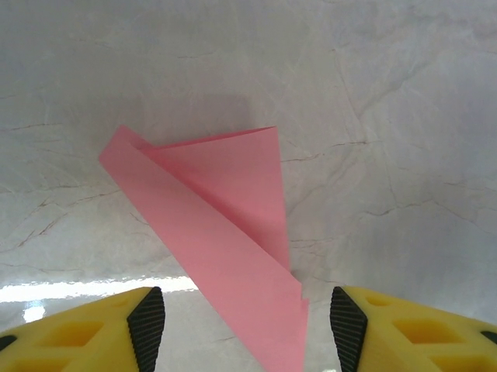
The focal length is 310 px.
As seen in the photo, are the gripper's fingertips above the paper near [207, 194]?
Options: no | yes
no
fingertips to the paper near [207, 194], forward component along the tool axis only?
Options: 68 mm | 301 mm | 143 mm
68 mm
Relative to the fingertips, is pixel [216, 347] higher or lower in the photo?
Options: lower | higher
lower
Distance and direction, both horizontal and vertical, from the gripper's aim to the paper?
left by 19 mm / up by 2 mm
